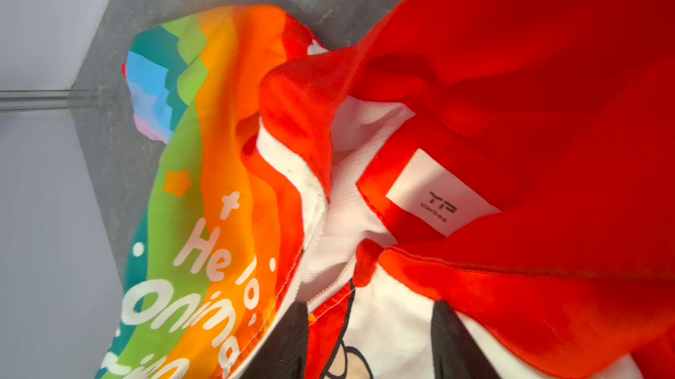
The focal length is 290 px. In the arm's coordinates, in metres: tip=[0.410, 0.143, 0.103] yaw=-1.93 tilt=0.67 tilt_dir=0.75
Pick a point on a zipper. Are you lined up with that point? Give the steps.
Zipper: at (322, 294)
Where the gripper would land if lowered vertically: (434, 243)
Error right in the picture ≈ -0.066 m
Error up in the picture ≈ -0.046 m
Picture right, in the arm's axes = (cos(yaw), sin(yaw)) = (cos(-1.93), sin(-1.93)) = (-0.352, -0.936)
Picture up, in the arm's axes = (-sin(yaw), cos(yaw)) = (0.936, -0.352)
Move = error right · picture right + error up · picture up = -0.066 · (-0.352, -0.936) + (-0.046) · (0.936, -0.352) = (-0.020, 0.078) m
New position = tip + move = (0.410, 0.143) + (-0.020, 0.078) = (0.390, 0.221) m
Distance to move = √((-0.020)² + 0.078²) = 0.081 m
Lined up (within 0.02 m)? 0.081 ≥ 0.02, so no
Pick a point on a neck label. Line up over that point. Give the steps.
Neck label: at (439, 194)
Where the gripper would land if lowered vertically: (434, 243)
Error right in the picture ≈ 0.001 m
Error up in the picture ≈ 0.024 m
Picture right, in the arm's axes = (cos(yaw), sin(yaw)) = (cos(-1.93), sin(-1.93)) = (-0.352, -0.936)
Picture up, in the arm's axes = (-sin(yaw), cos(yaw)) = (0.936, -0.352)
Move = error right · picture right + error up · picture up = 0.001 · (-0.352, -0.936) + 0.024 · (0.936, -0.352) = (0.022, -0.009) m
New position = tip + move = (0.410, 0.143) + (0.022, -0.009) = (0.432, 0.134) m
Distance to move = √(0.022² + (-0.009)²) = 0.024 m
Lined up to begin with (within 0.02 m)? 0.024 ≥ 0.02, so no
